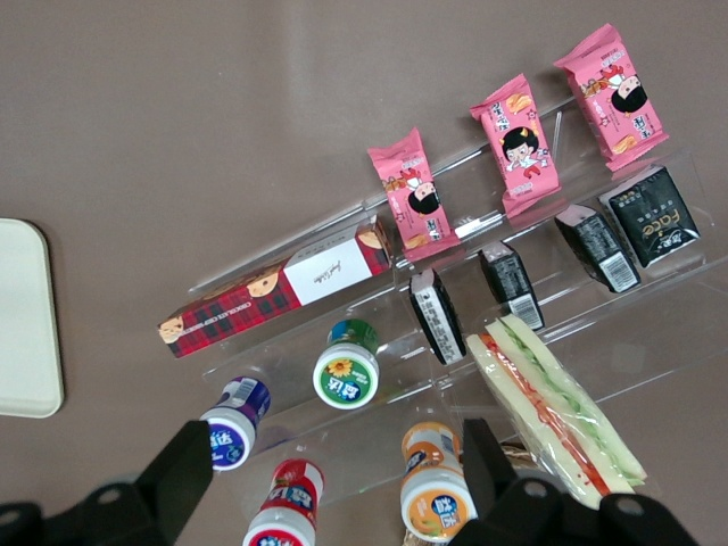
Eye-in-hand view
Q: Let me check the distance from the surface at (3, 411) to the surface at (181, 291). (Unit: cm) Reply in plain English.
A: Estimated: 31.9 centimetres.
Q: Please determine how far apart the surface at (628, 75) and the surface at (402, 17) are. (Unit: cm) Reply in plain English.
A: That's roughly 22.6 centimetres.
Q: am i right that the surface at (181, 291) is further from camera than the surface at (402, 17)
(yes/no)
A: yes
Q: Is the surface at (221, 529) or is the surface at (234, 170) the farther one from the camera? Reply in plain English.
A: That's the surface at (221, 529).
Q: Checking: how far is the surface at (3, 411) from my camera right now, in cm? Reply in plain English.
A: The depth is 59.3 centimetres.
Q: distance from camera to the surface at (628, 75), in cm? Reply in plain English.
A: Approximately 39.0 centimetres.
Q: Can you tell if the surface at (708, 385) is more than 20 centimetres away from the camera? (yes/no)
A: yes
